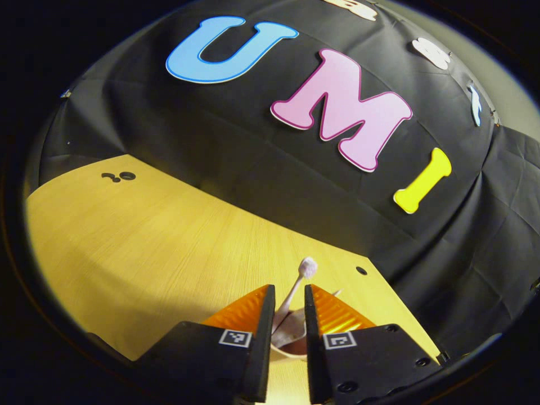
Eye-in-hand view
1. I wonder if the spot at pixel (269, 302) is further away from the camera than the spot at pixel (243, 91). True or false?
False.
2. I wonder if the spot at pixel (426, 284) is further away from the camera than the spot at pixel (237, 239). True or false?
True.
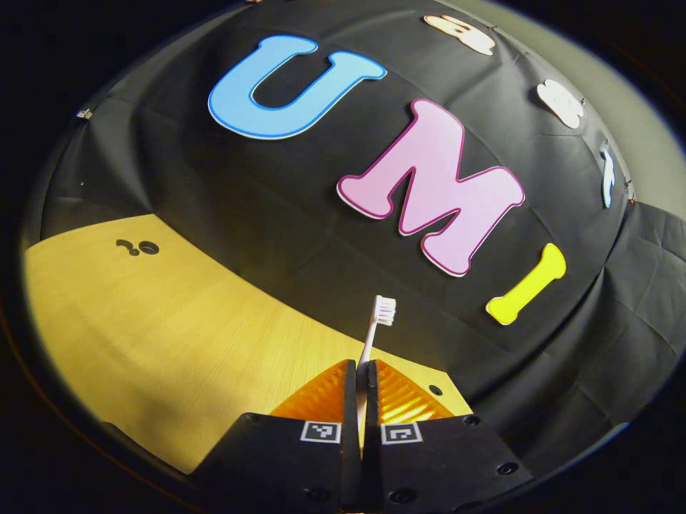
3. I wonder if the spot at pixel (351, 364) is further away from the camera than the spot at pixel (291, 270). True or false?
False.
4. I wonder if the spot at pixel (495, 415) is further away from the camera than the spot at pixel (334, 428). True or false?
True.
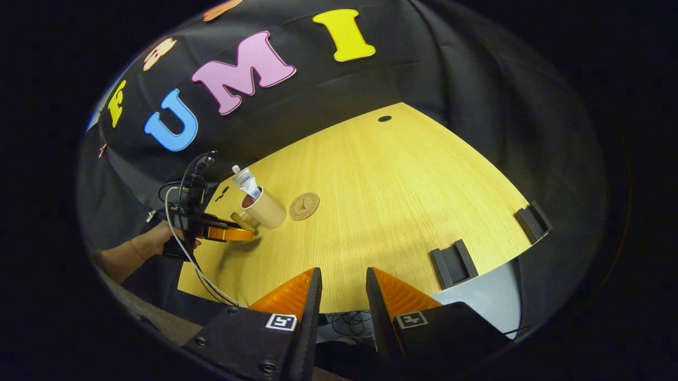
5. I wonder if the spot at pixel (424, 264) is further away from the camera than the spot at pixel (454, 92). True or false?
False.
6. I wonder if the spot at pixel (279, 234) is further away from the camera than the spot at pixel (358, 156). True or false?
False.
